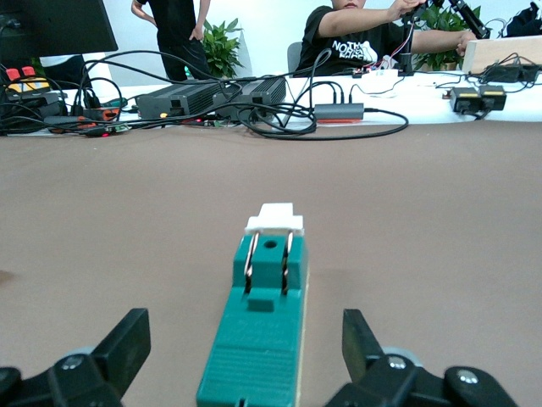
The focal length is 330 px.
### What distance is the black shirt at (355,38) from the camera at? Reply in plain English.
153.2 cm from the camera.

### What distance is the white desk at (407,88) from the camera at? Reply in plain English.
89.0 cm from the camera.

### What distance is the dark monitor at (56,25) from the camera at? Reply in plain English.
73.8 cm from the camera.

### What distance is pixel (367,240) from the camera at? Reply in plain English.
28.1 cm from the camera.

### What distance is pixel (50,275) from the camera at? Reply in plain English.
27.0 cm from the camera.

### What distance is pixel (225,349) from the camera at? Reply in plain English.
16.0 cm from the camera.

